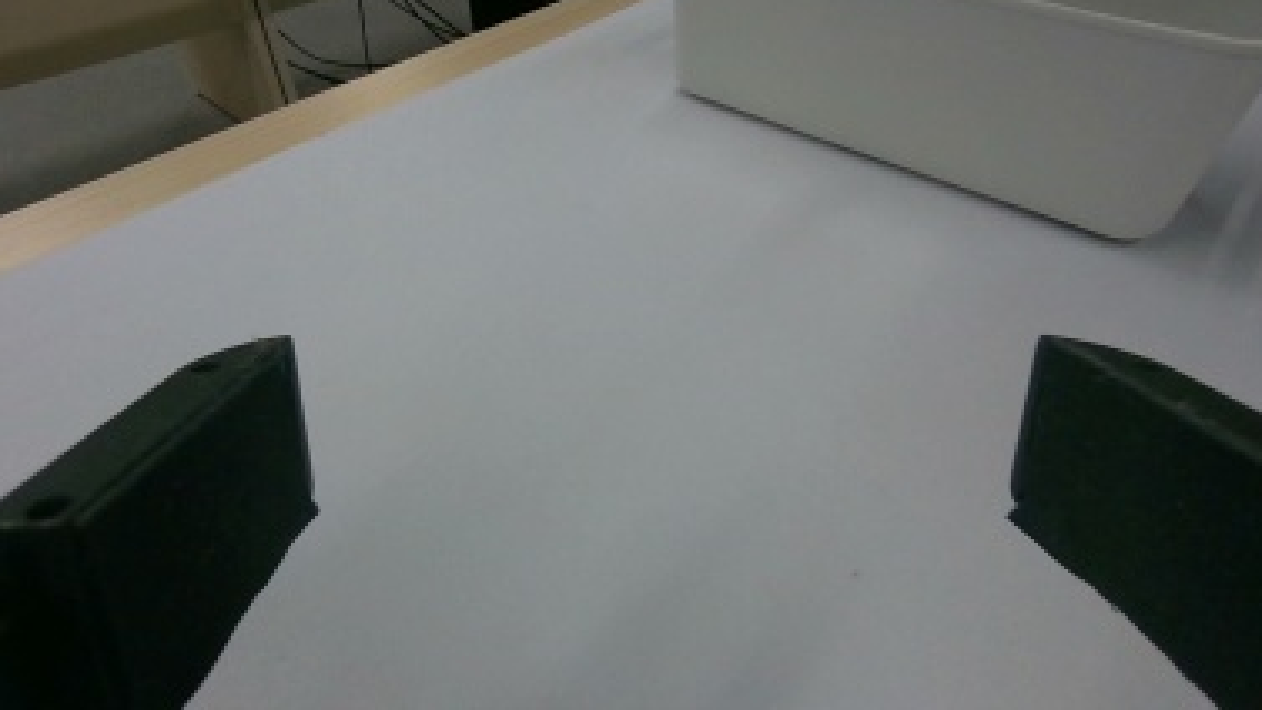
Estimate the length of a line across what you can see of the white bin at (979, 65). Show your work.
Actual size ≈ 26.1 cm
Edges: (676, 29), (1246, 111)
Size in the image = sqrt((1246 - 676)^2 + (111 - 29)^2) = 576 px
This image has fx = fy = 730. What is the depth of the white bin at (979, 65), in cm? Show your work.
Depth = focal length * actual size / size in the image = 730 * 26.1 / 576 = 33.1 cm
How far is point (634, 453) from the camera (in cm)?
24.3
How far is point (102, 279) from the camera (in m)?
0.316
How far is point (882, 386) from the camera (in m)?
0.266
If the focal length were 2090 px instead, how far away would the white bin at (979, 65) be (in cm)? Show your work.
Depth = focal length * actual size / size in the image = 2090 * 26.1 / 576 = 94.7 cm
